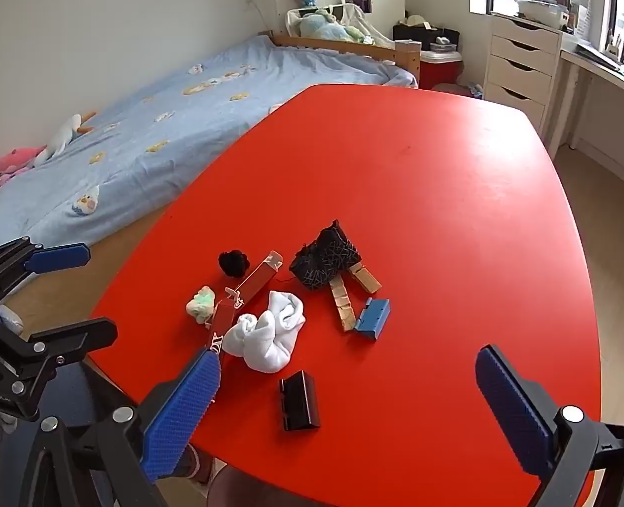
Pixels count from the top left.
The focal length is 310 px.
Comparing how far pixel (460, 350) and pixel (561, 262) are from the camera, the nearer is pixel (460, 350).
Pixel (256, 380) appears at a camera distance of 22.1 centimetres.
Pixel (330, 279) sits 26.0 centimetres from the camera.
